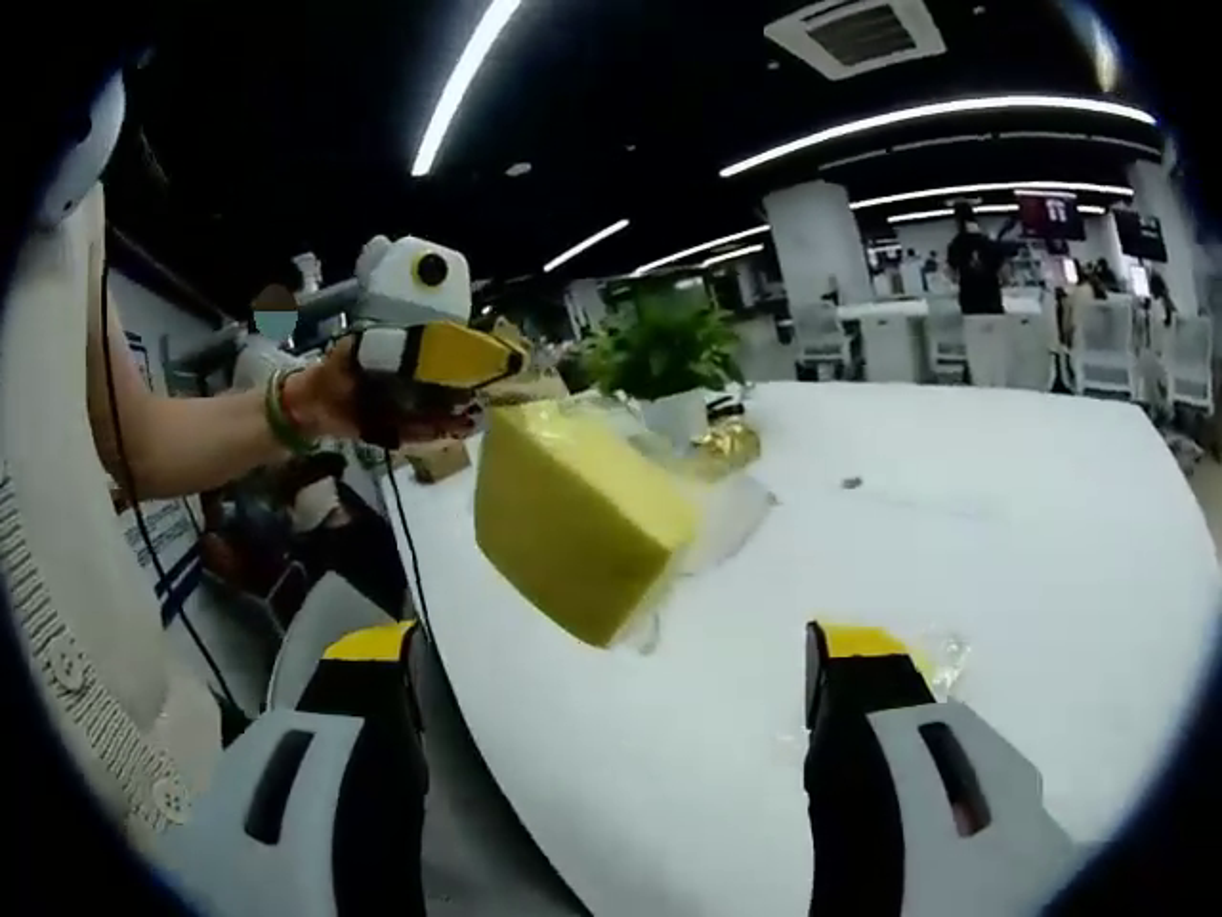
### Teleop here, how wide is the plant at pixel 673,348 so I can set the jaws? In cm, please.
roughly 19.5cm

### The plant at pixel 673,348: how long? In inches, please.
Somewhere around 14.4in.

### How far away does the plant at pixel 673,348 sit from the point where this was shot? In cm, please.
Somewhere near 81.8cm.

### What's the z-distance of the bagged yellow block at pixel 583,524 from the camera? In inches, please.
5.1in, roughly.

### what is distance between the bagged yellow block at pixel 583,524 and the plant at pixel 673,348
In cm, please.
That's roughly 74.1cm.

